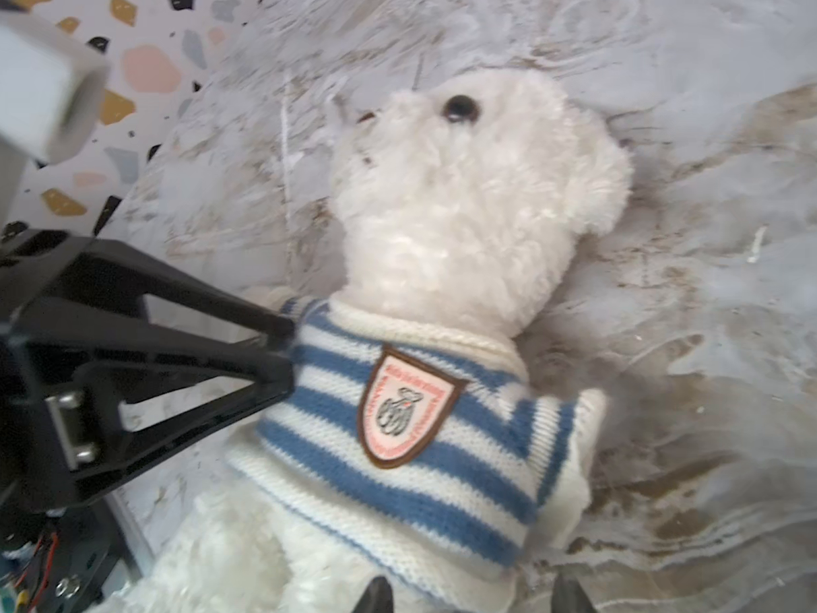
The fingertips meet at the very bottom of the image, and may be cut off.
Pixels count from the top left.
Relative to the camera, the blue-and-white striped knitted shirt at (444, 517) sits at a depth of 14 cm.
